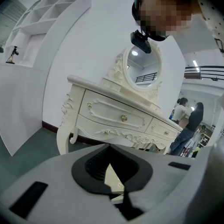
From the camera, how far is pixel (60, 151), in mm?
It's roughly 313 millimetres from the lens.

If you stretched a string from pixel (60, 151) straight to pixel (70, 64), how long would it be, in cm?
I get 77.0 centimetres.

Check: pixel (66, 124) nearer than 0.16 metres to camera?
no

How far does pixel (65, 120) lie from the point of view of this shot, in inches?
I'd estimate 10.9 inches.

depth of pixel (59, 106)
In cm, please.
It's roughly 63.7 centimetres from the lens.

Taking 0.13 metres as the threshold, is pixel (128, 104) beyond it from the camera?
yes

